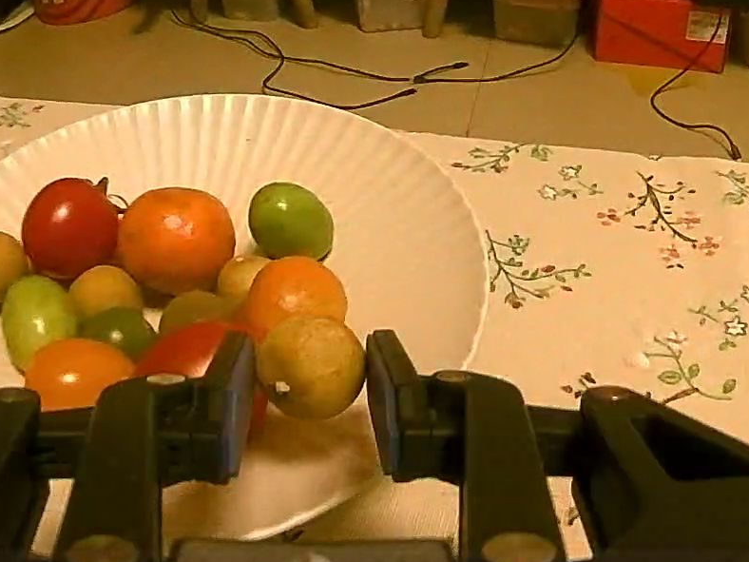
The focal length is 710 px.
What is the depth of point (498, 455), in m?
0.07
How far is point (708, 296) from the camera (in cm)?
23.3
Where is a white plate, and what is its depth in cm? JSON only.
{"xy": [407, 257], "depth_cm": 23.7}
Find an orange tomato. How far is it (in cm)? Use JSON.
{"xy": [68, 372], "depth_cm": 18.9}
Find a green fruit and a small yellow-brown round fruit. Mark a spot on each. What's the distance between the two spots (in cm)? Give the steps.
Green fruit: pixel (291, 222), depth ≈ 23.9 cm
Small yellow-brown round fruit: pixel (312, 368), depth ≈ 13.3 cm
Difference in the image plane ≈ 2.4 cm
Depth difference = 23.9 - 13.3 = 10.6 cm
Total distance = sqrt(difference in the image plane^2 + depth difference^2) = sqrt(2.4^2 + 10.6^2) = 10.9 cm
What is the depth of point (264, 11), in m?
1.28
